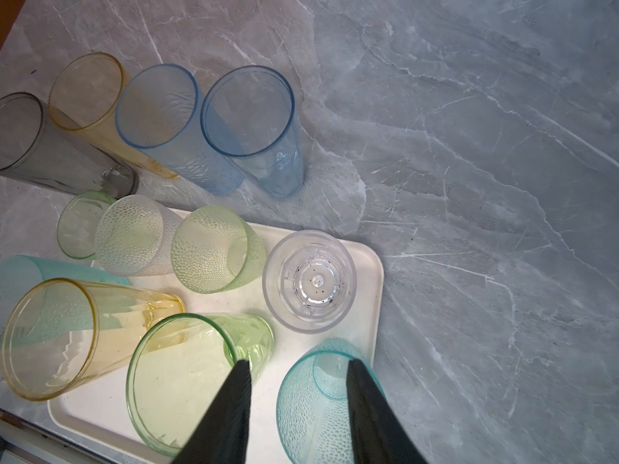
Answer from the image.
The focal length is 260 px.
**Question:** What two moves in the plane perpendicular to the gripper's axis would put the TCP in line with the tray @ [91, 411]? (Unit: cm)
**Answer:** Move the gripper 25.9 cm to the left and 25.2 cm down.

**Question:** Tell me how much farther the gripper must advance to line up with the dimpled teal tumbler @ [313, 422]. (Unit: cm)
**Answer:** About 4.4 cm.

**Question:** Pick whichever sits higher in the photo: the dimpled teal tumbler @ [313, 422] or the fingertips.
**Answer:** In the photo, the fingertips appear higher than the dimpled teal tumbler @ [313, 422].

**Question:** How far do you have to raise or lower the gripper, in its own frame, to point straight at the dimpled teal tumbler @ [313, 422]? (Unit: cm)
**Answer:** Go 11.3 cm down.

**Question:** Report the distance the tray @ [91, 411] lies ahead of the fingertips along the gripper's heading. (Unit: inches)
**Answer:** It's 5.2 in.

